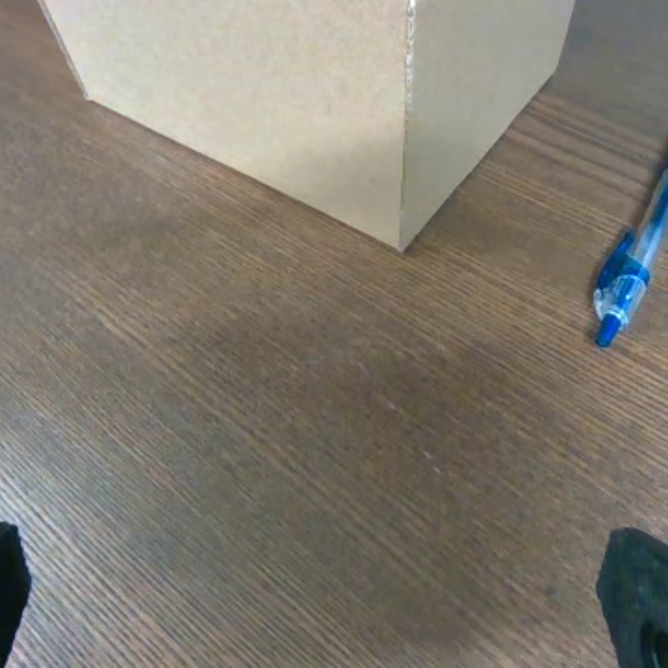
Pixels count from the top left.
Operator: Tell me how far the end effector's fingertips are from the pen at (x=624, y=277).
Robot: 0.171 metres.
